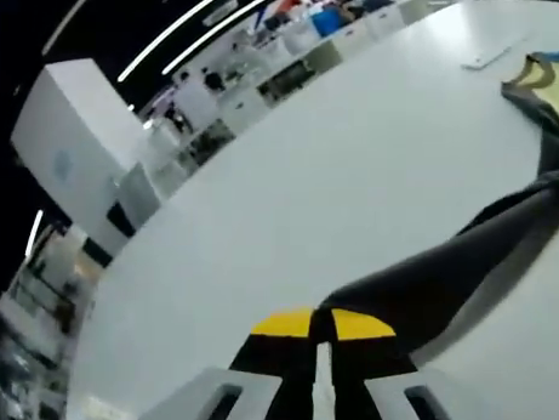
- the surface at (x=344, y=210) depth: 30.0 centimeters
- the surface at (x=250, y=151) depth: 70.3 centimeters
- the surface at (x=180, y=373) depth: 29.0 centimeters
- the surface at (x=514, y=317) depth: 10.8 centimeters
- the surface at (x=275, y=126) depth: 71.7 centimeters
